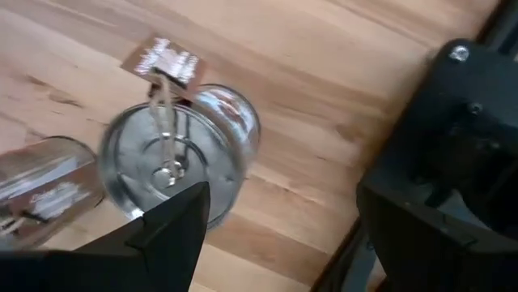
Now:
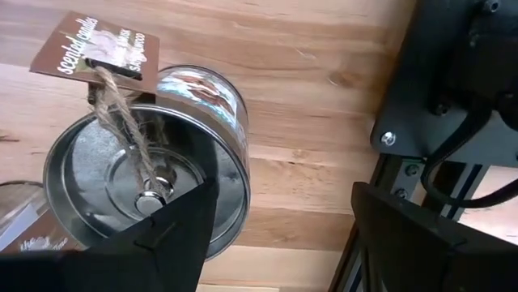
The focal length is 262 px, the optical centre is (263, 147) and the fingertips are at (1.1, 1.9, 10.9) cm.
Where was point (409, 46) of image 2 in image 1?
[405, 121]
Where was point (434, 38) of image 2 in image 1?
[423, 121]
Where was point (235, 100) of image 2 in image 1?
[252, 123]
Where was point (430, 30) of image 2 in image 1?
[421, 114]
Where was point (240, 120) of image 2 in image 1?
[251, 139]
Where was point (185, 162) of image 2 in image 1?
[198, 156]
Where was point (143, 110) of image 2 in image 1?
[180, 110]
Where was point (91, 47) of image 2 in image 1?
[160, 60]
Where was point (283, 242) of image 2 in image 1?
[261, 259]
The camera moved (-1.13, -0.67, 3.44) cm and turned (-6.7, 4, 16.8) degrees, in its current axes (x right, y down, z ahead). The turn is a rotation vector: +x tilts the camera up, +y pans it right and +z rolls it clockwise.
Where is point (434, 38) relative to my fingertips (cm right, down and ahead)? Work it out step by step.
Same point in image 1: (423, 121)
Lens distortion: small
With the camera's turn undone = (423, 121) rotated by (6.7, -4, -16.8) degrees = (385, 49)
Shift in x = 385 - 434 = -49 px
Pixels from centre = 385 - 263 = 122 px
Depth = (focal length · move right - pixels from centre · move ahead) / shift = (262 · (-1.13) - 122 · 3.44) / (-49) = (-296.06 - 419.68) / (-49) = -715.74 / (-49) = 14.6 cm
Right of the camera ≈ 9.7 cm
Down from the camera ≈ -6.1 cm
From the fingertips = (right, down, depth) - fingertips = (9.7, -6.1, 14.6) - (1.1, 1.9, 10.9) = (8.6, -8.0, 3.7) cm
If I closed now, would that point be between the fingertips? no
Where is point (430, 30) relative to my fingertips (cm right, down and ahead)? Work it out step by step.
Same point in image 1: (421, 114)
Lens distortion: small
With the camera's turn undone = (421, 114) rotated by (6.7, -4, -16.8) degrees = (381, 43)
Shift in x = 381 - 430 = -49 px
Pixels from centre = 381 - 263 = 118 px
Depth = (focal length · move right - pixels from centre · move ahead) / shift = (262 · (-1.13) - 118 · 3.44) / (-49) = (-296.06 - 405.92) / (-49) = -701.98 / (-49) = 14.3 cm
Right of the camera ≈ 9.3 cm
Down from the camera ≈ -6.4 cm
From the fingertips = (right, down, depth) - fingertips = (9.3, -6.4, 14.3) - (1.1, 1.9, 10.9) = (8.2, -8.3, 3.4) cm
If I closed now, would that point be between the fingertips? no
